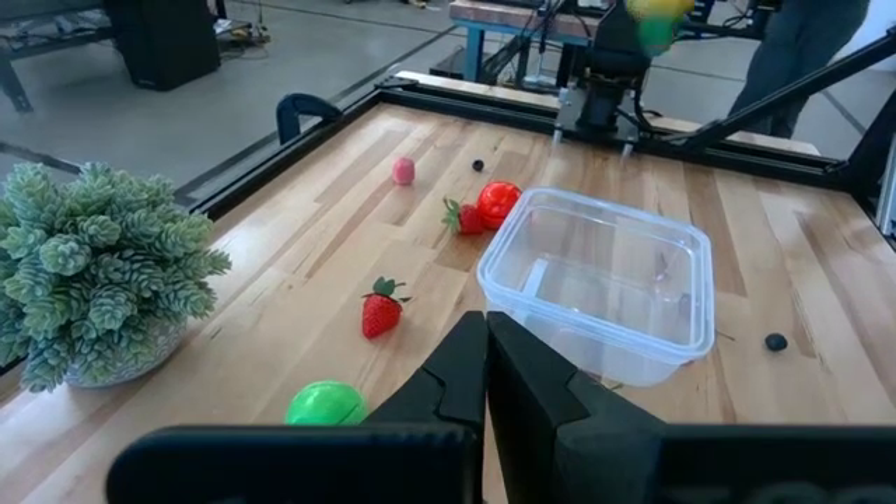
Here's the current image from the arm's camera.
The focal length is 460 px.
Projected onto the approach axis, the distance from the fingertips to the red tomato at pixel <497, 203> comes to 0.377 metres.
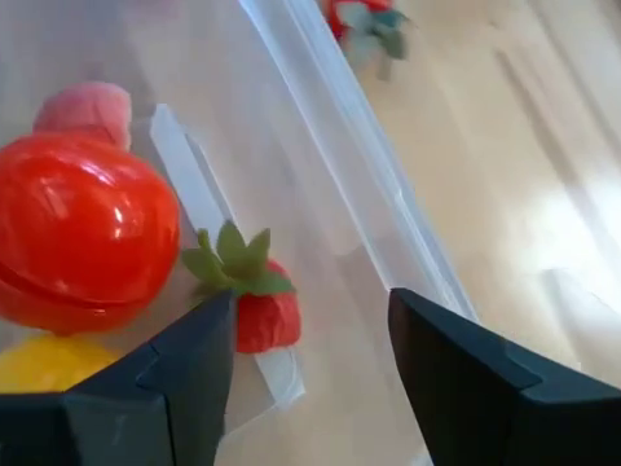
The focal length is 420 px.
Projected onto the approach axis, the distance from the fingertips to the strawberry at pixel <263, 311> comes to 0.028 metres.
